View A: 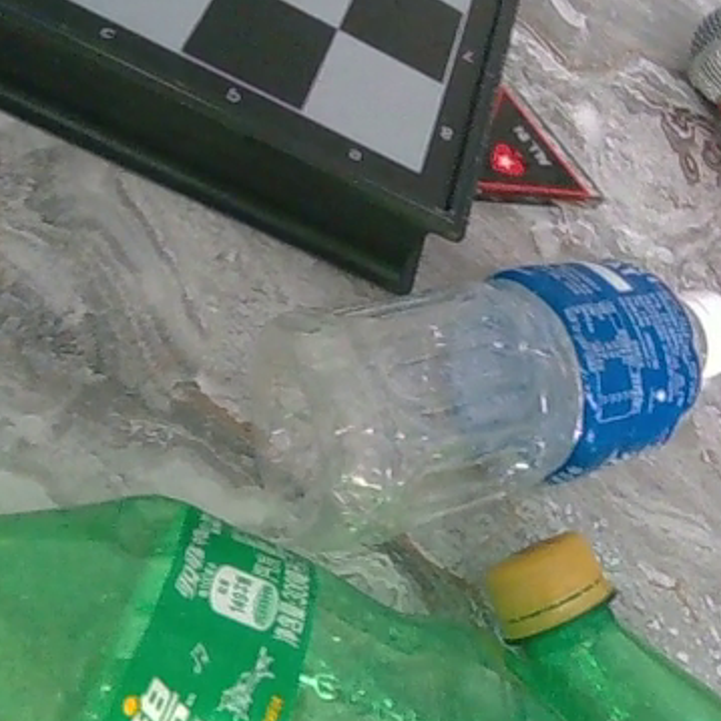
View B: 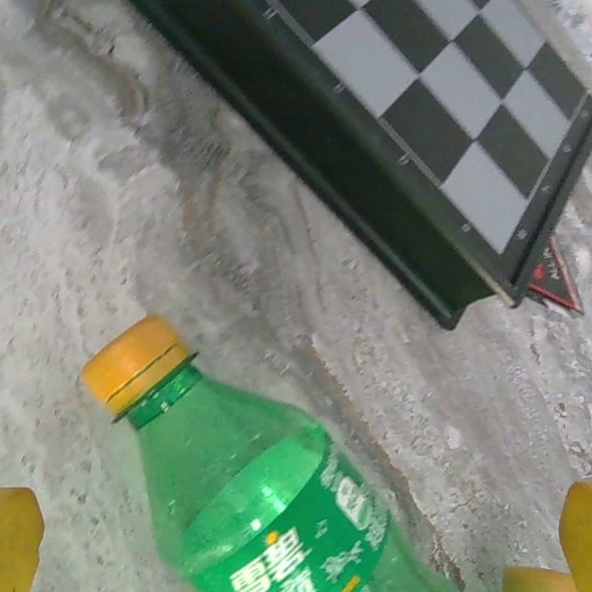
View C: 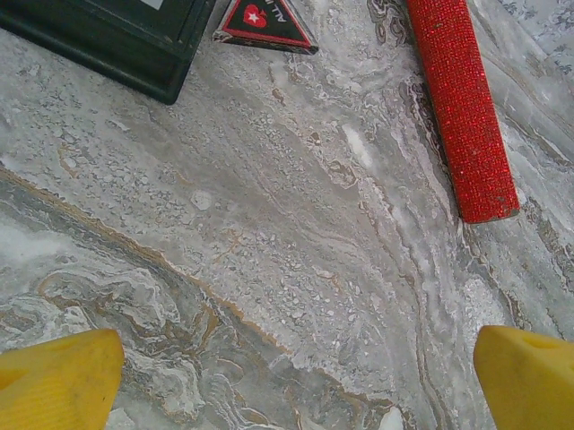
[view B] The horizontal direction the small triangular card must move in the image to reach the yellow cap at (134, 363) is left.
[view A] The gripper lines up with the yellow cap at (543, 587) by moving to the right.
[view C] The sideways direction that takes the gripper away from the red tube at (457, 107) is left.
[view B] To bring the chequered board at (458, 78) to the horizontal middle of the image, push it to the left.
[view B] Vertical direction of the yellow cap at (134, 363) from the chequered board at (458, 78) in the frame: down
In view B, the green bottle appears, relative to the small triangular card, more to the left.
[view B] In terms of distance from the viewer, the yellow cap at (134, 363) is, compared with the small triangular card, closer.
